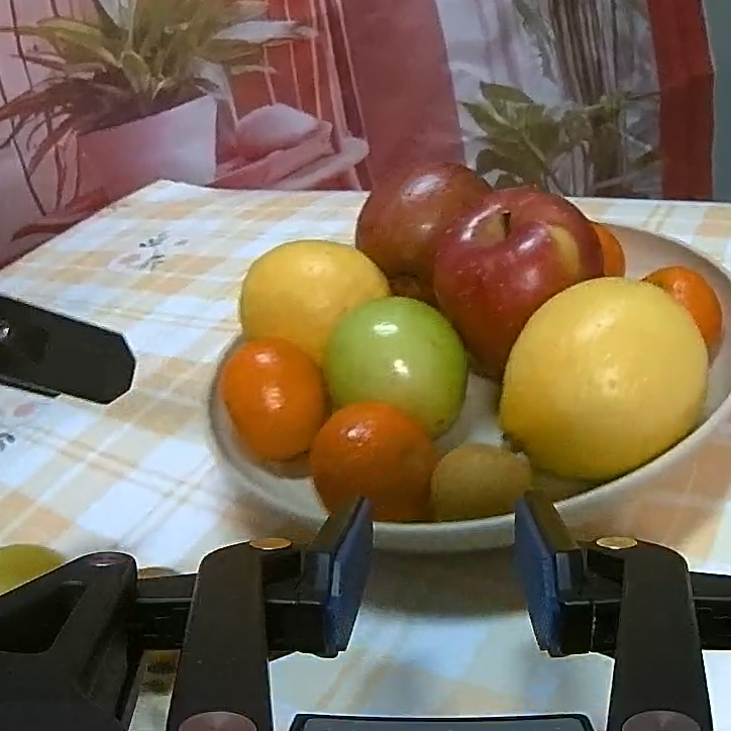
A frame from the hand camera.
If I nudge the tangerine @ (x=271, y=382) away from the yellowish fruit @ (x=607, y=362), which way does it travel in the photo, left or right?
left
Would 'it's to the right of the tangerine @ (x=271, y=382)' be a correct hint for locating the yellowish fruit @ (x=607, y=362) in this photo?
yes
